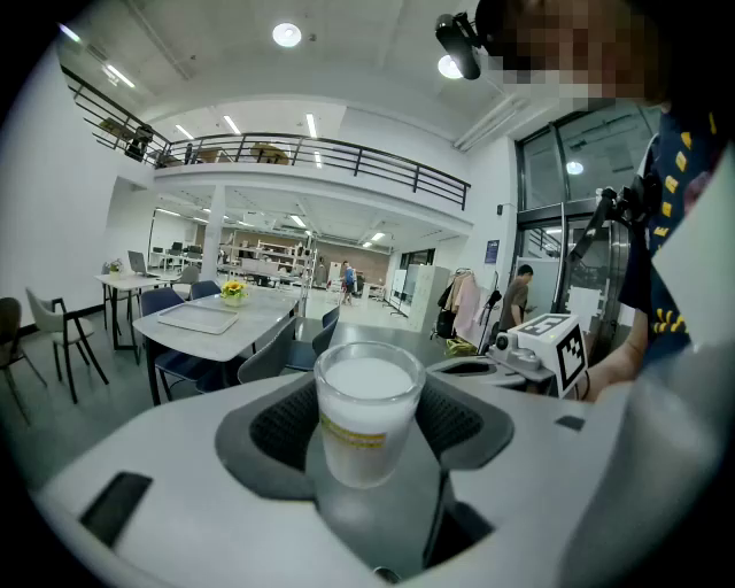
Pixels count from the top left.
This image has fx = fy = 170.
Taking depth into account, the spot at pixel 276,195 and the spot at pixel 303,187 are one hundred forty-six centimetres apart.
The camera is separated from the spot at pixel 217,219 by two hundred sixty centimetres.
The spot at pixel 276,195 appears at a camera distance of three hundred sixty-nine centimetres.
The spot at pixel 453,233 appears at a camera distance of three hundred sixty-three centimetres.
